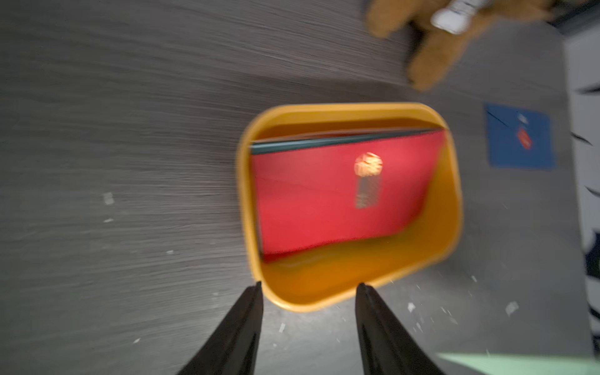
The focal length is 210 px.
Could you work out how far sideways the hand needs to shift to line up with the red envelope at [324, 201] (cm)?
right by 2.0 centimetres
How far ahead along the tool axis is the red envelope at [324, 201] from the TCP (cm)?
around 11.1 centimetres
